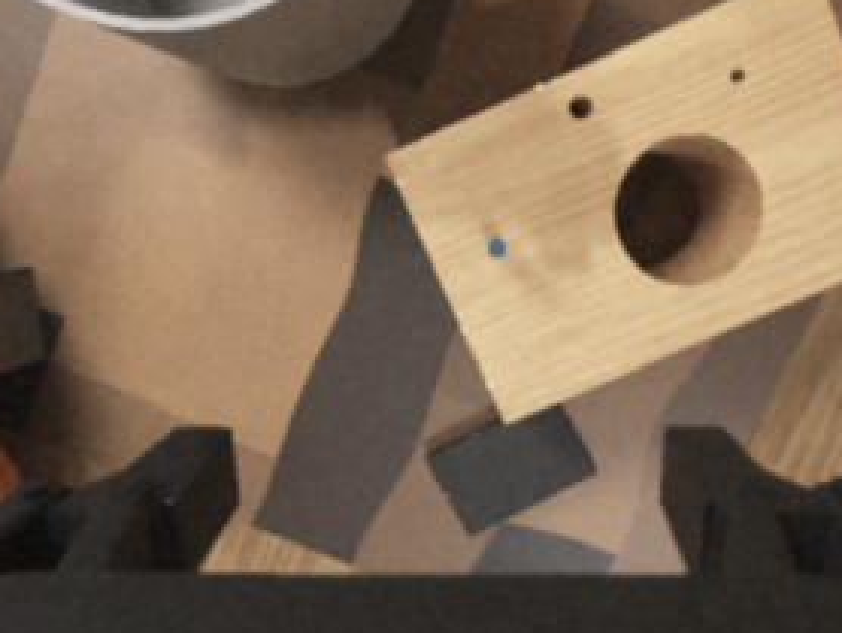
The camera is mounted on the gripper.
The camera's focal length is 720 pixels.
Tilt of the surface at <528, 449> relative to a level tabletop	0°
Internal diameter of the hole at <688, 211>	1.7 in
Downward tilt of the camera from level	80°
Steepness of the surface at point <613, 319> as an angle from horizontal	0°
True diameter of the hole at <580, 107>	0.3 in
